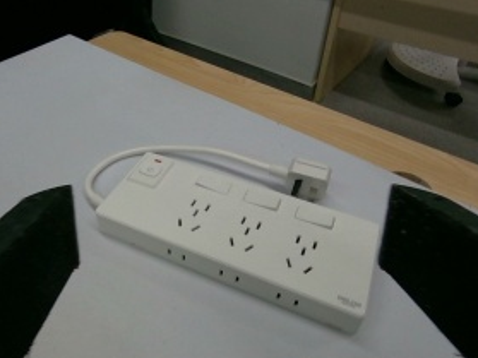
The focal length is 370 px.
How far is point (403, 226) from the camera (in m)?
0.09
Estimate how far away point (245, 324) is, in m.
0.26
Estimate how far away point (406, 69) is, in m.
1.60
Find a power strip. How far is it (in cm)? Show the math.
Location: (288, 250)
Edges: (115, 188), (371, 281)
Span in pixels = √((371 − 115)² + (281 − 188)²) = 272 px
Real span ≈ 21.1 cm
Distance = focal length × real span ÷ span in pixels = 370 × 21.1 ÷ 272 = 28.7 cm
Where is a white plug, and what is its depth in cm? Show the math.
Location: (309, 173)
Edges: (289, 174), (326, 186)
Span in pixels = √((326 − 289)² + (186 − 174)²) = 39 px
Real span ≈ 3.3 cm
Distance = focal length × real span ÷ span in pixels = 370 × 3.3 ÷ 39 = 31.3 cm
